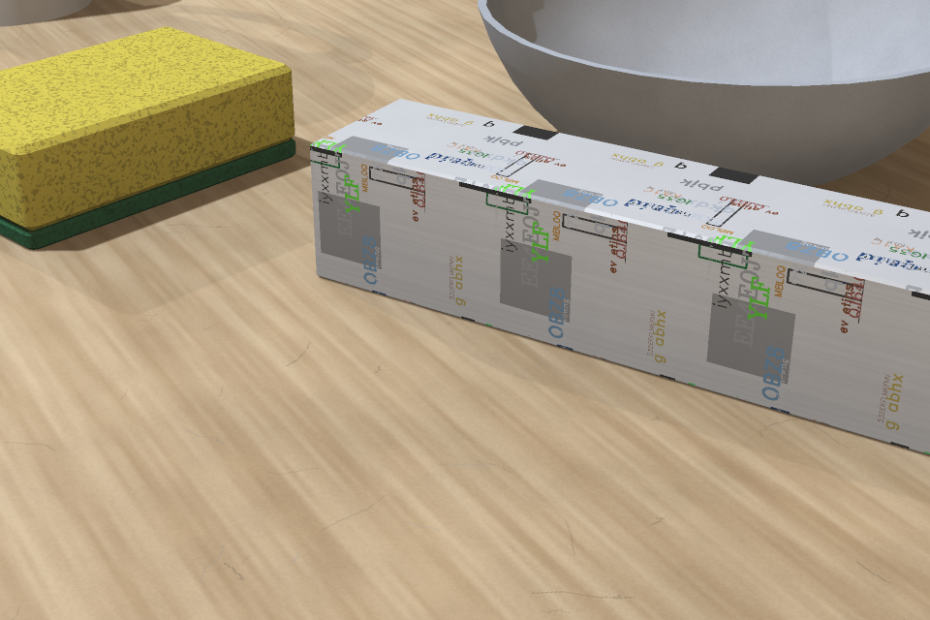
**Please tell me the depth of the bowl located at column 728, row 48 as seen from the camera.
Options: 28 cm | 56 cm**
56 cm

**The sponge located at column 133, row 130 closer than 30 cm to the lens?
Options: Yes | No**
No

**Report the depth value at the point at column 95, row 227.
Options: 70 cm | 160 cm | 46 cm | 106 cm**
46 cm

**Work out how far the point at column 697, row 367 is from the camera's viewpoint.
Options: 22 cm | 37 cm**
37 cm

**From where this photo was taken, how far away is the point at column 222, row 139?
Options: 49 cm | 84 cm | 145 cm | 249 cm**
49 cm

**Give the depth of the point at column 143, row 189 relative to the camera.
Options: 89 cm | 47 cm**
47 cm

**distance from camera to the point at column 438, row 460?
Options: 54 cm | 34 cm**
34 cm

